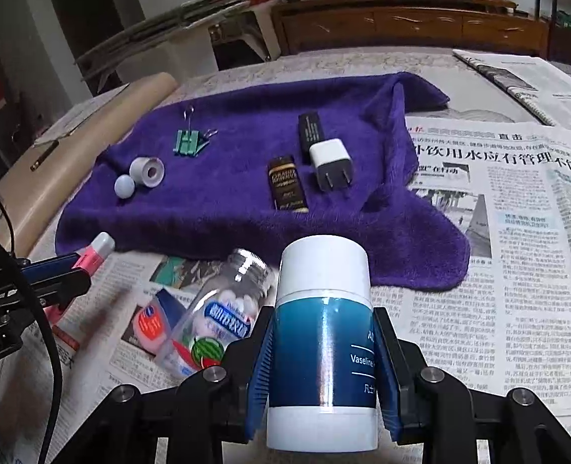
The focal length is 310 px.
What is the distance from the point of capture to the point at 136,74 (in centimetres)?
142.0

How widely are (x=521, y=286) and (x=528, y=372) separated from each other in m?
0.054

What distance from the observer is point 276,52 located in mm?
1916

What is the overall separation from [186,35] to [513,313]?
5.371 feet

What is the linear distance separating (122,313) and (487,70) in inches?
20.21

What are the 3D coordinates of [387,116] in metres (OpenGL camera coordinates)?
(0.092, 0.108, -0.262)

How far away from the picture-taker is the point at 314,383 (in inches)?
3.31

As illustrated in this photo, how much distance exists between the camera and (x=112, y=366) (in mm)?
181

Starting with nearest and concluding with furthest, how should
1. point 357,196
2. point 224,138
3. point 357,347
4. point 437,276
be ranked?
point 357,347, point 437,276, point 357,196, point 224,138

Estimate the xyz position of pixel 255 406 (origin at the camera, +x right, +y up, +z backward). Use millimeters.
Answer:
(-9, -48, -75)

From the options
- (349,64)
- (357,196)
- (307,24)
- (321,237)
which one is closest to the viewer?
(321,237)

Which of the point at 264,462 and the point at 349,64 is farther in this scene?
the point at 349,64

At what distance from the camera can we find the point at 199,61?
1457 mm

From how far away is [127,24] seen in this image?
296.4 centimetres

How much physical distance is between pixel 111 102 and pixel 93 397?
0.569 metres

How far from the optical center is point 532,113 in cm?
25.1

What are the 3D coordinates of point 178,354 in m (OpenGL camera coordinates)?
(-0.055, -0.060, -0.139)

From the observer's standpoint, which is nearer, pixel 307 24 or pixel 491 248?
pixel 491 248

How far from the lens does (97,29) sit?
273.7 centimetres

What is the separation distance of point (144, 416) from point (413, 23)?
2121 mm

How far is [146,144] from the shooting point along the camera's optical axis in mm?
369

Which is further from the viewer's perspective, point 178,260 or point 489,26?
point 489,26

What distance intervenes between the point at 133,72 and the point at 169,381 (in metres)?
1.756
